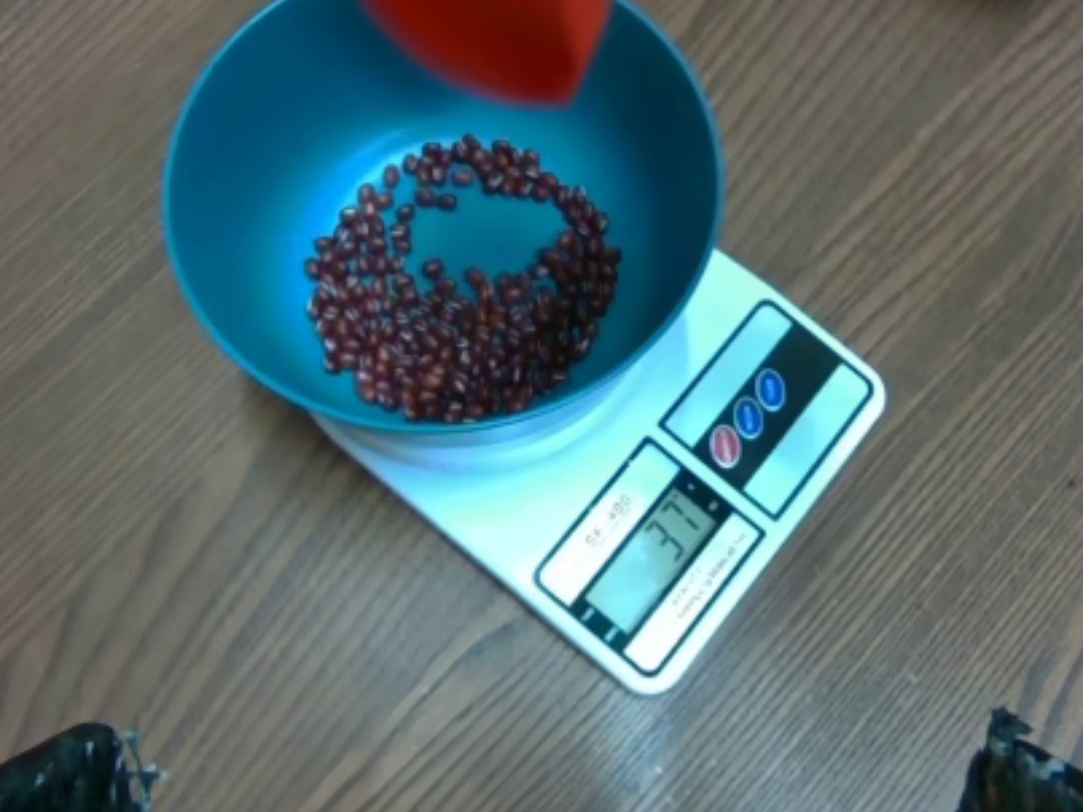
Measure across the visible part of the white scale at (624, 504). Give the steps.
Real size ≈ 15.0 cm
Edges: (484, 565), (738, 265)
Size in the image = √((738 − 484)² + (565 − 265)²) = 393 px
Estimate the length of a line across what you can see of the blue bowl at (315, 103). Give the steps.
Real size ≈ 16.3 cm
Edges: (164, 194), (716, 227)
Size in the image = √((716 − 164)² + (227 − 194)²) = 553 px
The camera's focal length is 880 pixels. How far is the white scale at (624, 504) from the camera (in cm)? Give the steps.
Distance from the camera = focal length × real size ÷ size in the image = 880 × 15.0 ÷ 393 = 33.6 cm
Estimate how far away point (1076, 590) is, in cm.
32.4
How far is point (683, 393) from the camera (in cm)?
32.3
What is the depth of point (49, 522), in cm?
33.4
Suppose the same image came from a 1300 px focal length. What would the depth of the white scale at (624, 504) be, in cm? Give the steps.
Distance from the camera = focal length × real size ÷ size in the image = 1300 × 15.0 ÷ 393 = 49.6 cm
